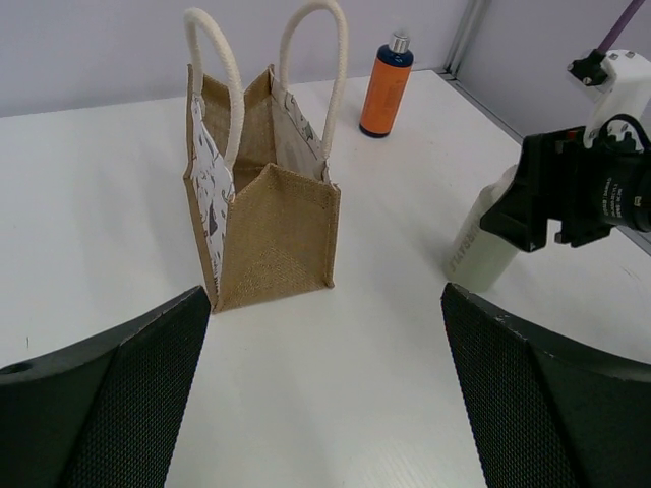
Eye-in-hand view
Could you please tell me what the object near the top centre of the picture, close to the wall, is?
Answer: It is an orange bottle with a dark blue top section and a silver cap.
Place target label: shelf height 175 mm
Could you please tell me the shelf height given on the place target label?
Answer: 175 mm
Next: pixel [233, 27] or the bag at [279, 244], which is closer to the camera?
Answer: the bag at [279, 244]
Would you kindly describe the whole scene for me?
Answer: A white table stands against a pale wall, with an open brown bag with cream rope handles and an orange bottle on it. On the right, a black and white robotic gripper is at a pale cylindrical container. Two dark gripper fingers reach in from the bottom of the view.
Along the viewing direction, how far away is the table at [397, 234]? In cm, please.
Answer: about 53.0 cm
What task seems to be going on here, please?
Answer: Possibly packing items into a bag
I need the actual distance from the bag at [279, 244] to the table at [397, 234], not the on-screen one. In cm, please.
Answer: about 18.2 cm
